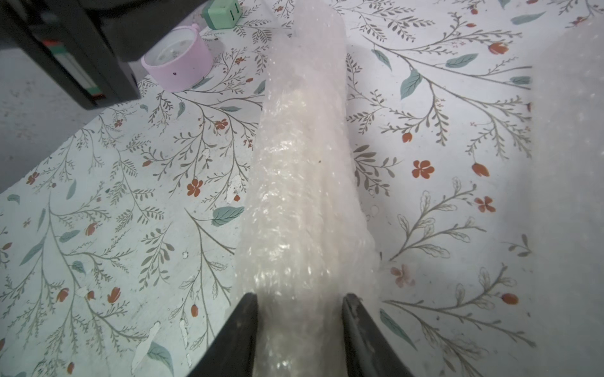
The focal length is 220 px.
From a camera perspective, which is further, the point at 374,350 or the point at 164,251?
the point at 164,251

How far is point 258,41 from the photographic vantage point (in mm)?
302

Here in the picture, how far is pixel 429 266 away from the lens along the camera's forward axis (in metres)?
0.144

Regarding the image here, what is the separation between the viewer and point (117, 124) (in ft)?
0.948

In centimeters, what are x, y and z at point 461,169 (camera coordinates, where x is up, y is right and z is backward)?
(1.4, 12.3, -16.7)

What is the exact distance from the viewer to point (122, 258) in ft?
0.645

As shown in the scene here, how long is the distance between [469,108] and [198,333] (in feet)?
0.908

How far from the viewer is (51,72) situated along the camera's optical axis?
0.290ft

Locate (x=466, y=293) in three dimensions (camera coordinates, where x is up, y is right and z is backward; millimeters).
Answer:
(-60, 101, -135)

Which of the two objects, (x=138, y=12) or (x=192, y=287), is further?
(x=192, y=287)

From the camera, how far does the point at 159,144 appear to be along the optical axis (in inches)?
9.97

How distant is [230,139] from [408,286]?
0.205 metres

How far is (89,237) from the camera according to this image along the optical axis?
21.6cm

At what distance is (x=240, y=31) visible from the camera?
324 mm

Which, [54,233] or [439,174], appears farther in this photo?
[54,233]

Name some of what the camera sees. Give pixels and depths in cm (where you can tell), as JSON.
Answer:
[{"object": "pink round timer", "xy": [176, 62], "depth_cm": 26.3}, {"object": "roll", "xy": [301, 170]}]

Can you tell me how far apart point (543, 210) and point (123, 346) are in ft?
1.026

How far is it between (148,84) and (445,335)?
16.90 inches
